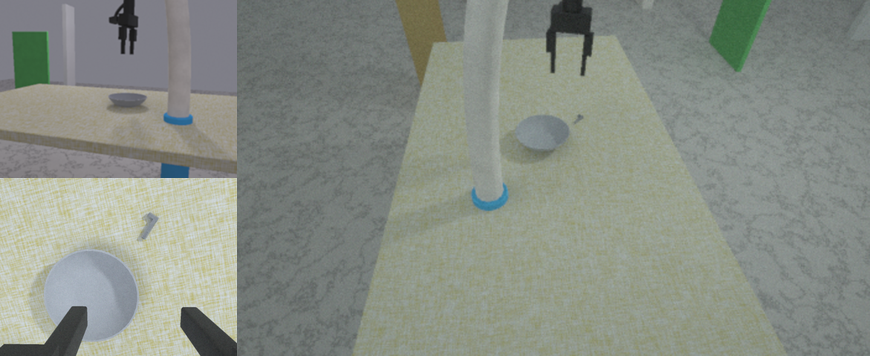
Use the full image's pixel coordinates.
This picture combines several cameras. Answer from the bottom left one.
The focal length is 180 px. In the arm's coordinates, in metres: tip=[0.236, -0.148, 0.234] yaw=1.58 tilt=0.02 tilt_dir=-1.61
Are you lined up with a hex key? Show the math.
Hex key: pixel (149, 225)
Where the gripper would land: (128, 273)
Offset right in the image ≈ 0.035 m
Offset up in the image ≈ 0.079 m
Image right, in the arm's axes = (cos(yaw), sin(yaw)) = (cos(1.58), sin(1.58)) = (-0.009, 1.000)
Image up, in the arm's axes = (-sin(yaw), cos(yaw)) = (-1.000, -0.009)
Move = offset right · image right + offset up · image up = 0.035 · (-0.009, 1.000) + 0.079 · (-1.000, -0.009) = (-0.079, 0.034) m
Target = tip + move = (0.236, -0.148) + (-0.079, 0.034) = (0.157, -0.114) m
Length of the move = √((-0.079)² + 0.034²) = 0.086 m
Lined up (within 0.02 m)? 0.086 ≥ 0.02, so no
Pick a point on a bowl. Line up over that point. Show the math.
Bowl: pixel (94, 291)
Where the gripper would land: (128, 273)
Offset right in the image ≈ -0.061 m
Offset up in the image ≈ -0.038 m
Image right, in the arm's axes = (cos(yaw), sin(yaw)) = (cos(1.58), sin(1.58)) = (-0.009, 1.000)
Image up, in the arm's axes = (-sin(yaw), cos(yaw)) = (-1.000, -0.009)
Move = offset right · image right + offset up · image up = -0.061 · (-0.009, 1.000) + (-0.038) · (-1.000, -0.009) = (0.039, -0.061) m
Target = tip + move = (0.236, -0.148) + (0.039, -0.061) = (0.275, -0.209) m
Length of the move = √(0.039² + (-0.061)²) = 0.072 m
Lined up before the move (within 0.02 m)? 0.072 ≥ 0.02, so no
